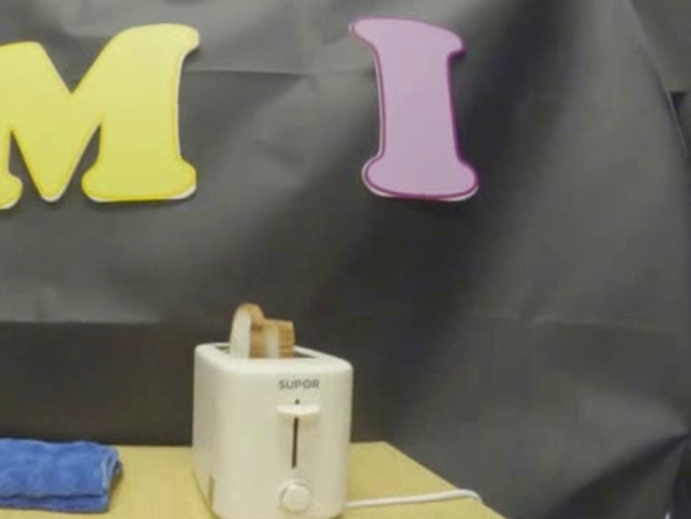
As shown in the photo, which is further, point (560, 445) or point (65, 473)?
point (560, 445)

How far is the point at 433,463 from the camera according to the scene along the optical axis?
0.666 metres

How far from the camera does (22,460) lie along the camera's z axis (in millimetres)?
453

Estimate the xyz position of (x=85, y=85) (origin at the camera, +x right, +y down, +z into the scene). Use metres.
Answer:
(-0.347, -0.303, 0.666)

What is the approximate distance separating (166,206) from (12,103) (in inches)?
12.26

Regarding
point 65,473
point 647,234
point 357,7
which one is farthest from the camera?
point 357,7

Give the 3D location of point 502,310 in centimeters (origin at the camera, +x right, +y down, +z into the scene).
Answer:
(21.0, 6.8, 68.2)

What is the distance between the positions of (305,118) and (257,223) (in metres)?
0.174

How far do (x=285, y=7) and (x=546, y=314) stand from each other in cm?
61.3

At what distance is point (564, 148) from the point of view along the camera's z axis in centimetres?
69.8

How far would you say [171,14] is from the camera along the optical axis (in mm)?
708

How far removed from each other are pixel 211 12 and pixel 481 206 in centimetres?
49.9

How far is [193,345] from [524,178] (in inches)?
20.03

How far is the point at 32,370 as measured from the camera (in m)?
0.589

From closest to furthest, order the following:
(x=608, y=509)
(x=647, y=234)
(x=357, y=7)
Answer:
(x=608, y=509)
(x=647, y=234)
(x=357, y=7)

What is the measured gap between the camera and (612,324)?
0.658 metres

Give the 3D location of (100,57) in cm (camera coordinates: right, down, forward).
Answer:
(-32.8, -35.7, 67.5)

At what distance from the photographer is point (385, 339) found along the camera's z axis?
0.688 meters

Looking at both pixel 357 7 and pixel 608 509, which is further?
pixel 357 7

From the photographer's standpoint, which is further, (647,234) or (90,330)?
(647,234)

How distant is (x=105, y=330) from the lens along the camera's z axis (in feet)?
2.021

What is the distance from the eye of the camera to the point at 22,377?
0.584 metres

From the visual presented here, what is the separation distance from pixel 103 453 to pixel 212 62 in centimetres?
60.3
